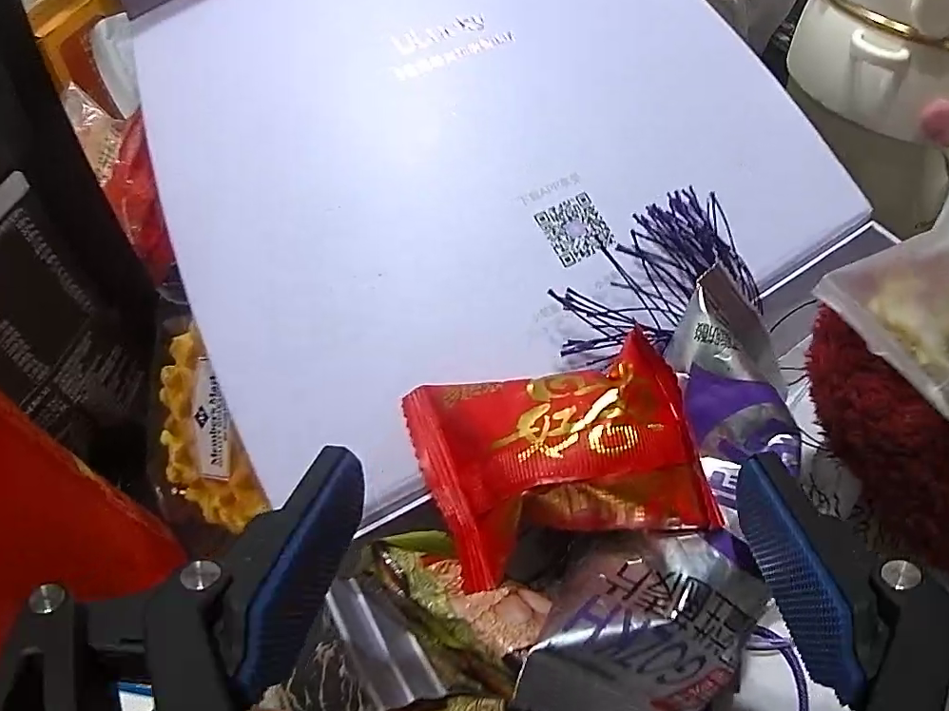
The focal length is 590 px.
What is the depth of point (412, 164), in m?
0.17
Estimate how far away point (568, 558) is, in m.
0.13
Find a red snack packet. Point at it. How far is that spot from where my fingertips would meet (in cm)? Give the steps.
Where the fingertips would meet: at (542, 450), depth ≈ 13.1 cm
Red snack packet: at (575, 451), depth ≈ 11.8 cm
Forward = object depth - fingertip depth = 11.8 - 13.1 = -1.3 cm
Right of the fingertips ≈ 0.7 cm
Down from the fingertips ≈ -0.3 cm
Straight-line distance = sqrt(forward^2 + right^2 + down^2) = sqrt((-1.3)^2 + 0.7^2 + (-0.3)^2) = 1.5 cm
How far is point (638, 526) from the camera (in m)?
0.12
